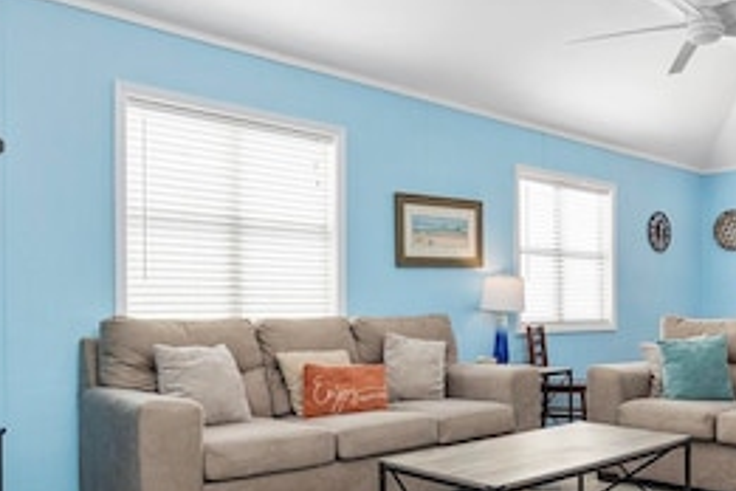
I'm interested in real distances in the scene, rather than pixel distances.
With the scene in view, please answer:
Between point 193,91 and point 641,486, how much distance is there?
125 inches

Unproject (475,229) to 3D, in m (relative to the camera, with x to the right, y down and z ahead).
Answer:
(0.82, -0.10, 5.64)

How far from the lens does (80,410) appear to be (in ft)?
12.8

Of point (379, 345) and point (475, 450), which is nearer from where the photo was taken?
point (475, 450)

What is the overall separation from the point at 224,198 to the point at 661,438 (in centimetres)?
273

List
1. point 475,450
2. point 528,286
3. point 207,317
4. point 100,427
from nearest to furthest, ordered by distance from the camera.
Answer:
point 475,450 → point 100,427 → point 207,317 → point 528,286

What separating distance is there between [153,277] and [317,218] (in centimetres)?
107

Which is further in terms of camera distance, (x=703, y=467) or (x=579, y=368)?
(x=579, y=368)

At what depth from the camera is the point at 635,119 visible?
653 centimetres

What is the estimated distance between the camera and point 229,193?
15.1ft

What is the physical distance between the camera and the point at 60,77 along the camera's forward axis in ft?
13.3

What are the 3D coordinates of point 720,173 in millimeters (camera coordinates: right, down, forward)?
(3687, -748, 7598)

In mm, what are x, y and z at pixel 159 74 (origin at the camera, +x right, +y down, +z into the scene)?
(-1038, -866, 4360)

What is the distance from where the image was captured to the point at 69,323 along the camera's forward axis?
13.0 feet

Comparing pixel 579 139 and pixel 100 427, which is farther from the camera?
pixel 579 139

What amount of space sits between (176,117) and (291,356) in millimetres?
1437

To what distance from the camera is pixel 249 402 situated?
4.09 metres

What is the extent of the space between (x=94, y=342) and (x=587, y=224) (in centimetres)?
429

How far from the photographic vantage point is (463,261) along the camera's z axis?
18.2 feet

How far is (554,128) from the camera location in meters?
6.32

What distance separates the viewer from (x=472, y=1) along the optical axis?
4726mm

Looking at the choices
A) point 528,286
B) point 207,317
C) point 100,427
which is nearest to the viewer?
point 100,427

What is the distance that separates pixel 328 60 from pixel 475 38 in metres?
0.96
